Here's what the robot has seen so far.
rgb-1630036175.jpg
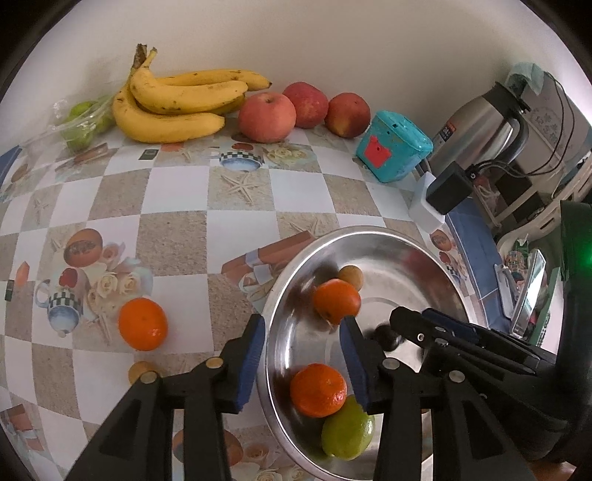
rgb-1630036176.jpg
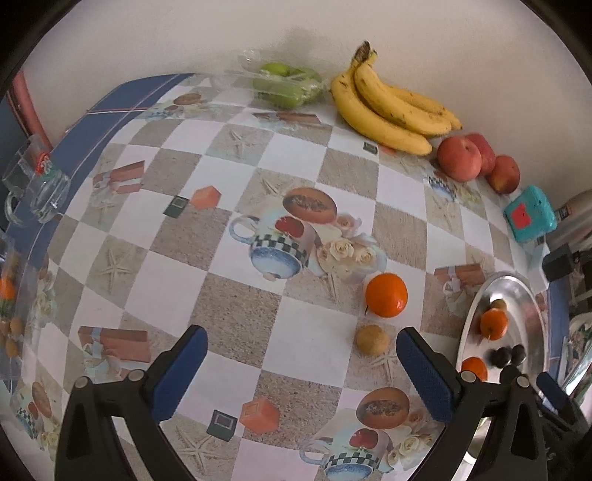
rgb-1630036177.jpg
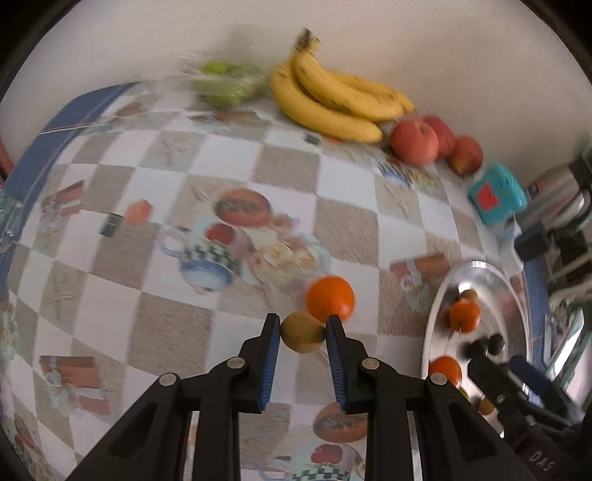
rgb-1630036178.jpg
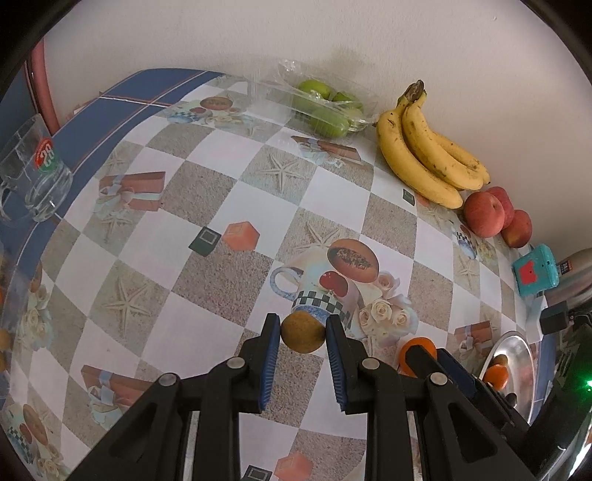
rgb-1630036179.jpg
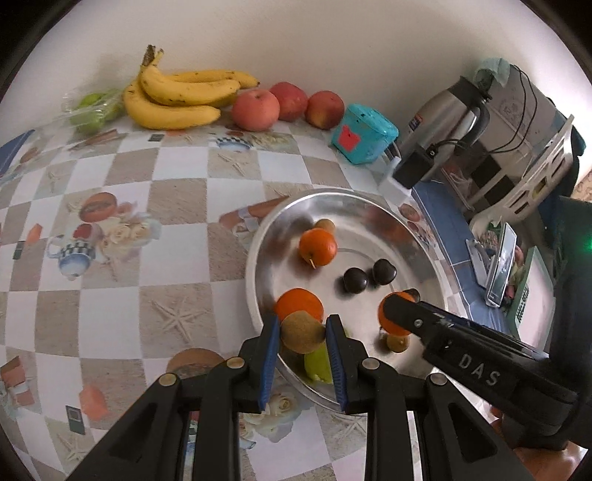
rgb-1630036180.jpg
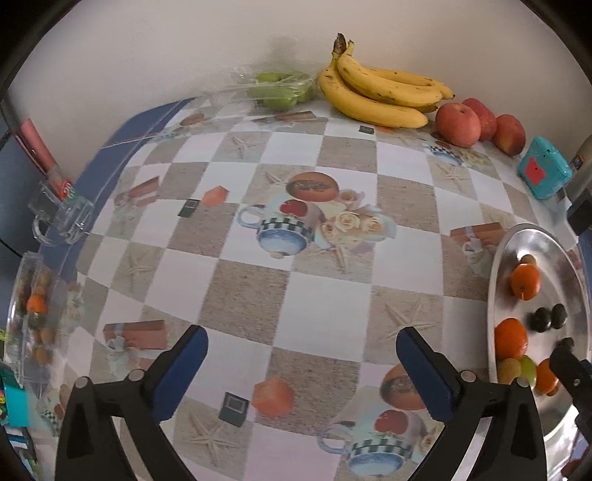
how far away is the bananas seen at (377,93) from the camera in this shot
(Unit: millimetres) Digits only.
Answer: 229
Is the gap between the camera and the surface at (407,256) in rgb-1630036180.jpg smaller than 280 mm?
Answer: yes
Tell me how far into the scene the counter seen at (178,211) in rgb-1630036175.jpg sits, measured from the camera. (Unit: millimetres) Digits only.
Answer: 182
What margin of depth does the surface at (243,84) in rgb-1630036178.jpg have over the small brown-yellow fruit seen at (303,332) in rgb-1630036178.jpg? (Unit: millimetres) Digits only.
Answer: 179
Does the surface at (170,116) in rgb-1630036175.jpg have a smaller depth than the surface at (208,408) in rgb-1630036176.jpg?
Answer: no
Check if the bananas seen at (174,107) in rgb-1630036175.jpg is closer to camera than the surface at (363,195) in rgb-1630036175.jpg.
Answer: yes
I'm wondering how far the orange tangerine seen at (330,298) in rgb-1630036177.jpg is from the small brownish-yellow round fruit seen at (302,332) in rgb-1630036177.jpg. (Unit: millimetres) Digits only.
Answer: 40
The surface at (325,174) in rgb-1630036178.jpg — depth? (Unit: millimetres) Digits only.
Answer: 236
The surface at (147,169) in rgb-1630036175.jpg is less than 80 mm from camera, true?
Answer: no
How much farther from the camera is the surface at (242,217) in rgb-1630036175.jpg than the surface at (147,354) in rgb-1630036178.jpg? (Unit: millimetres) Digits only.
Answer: 68
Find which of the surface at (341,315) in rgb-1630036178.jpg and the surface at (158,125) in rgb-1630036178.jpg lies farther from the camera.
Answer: surface at (158,125) in rgb-1630036178.jpg
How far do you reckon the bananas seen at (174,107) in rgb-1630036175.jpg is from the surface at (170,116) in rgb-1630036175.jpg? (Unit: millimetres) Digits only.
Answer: 15
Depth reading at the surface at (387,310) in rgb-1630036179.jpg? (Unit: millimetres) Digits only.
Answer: 149
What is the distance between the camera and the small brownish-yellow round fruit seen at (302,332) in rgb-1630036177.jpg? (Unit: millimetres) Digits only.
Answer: 117
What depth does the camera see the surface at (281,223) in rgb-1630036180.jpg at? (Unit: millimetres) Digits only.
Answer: 202
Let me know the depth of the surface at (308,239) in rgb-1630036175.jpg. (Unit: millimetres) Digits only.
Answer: 213
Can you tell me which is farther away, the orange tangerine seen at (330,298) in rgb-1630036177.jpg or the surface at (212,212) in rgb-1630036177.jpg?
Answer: surface at (212,212) in rgb-1630036177.jpg
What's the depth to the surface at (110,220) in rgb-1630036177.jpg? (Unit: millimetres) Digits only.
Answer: 159
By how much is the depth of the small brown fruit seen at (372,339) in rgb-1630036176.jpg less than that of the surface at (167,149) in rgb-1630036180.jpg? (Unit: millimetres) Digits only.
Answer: 113
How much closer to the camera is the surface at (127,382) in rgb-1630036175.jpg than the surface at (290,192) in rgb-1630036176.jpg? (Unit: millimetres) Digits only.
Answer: 104
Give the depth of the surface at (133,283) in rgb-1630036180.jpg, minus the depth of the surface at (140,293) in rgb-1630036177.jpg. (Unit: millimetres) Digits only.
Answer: 40
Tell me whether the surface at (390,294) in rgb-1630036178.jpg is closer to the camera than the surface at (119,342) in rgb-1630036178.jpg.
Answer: no
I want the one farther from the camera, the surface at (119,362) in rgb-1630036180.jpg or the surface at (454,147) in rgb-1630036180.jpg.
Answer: surface at (454,147) in rgb-1630036180.jpg
